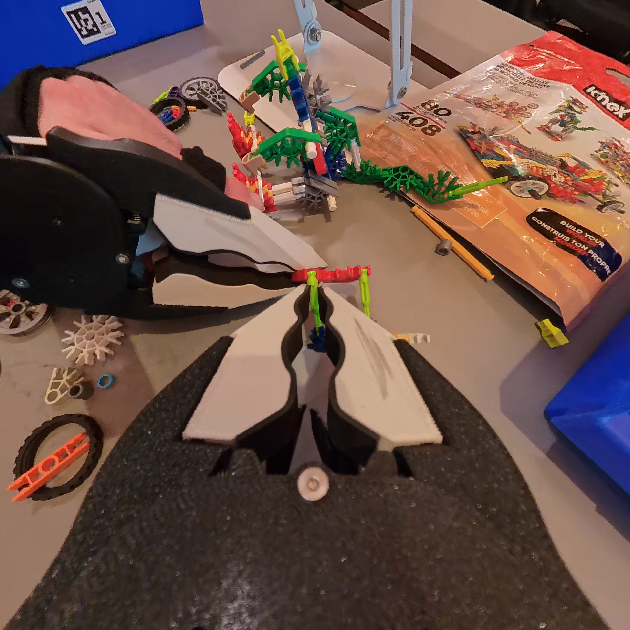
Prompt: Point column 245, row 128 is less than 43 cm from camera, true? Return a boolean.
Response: true

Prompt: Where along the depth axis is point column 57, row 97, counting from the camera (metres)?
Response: 0.113 m

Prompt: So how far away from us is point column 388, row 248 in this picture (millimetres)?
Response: 217 mm

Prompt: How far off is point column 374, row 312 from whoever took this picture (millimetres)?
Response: 195 mm

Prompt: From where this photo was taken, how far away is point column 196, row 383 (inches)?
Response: 3.0 in

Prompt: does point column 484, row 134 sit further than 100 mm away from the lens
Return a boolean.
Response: true

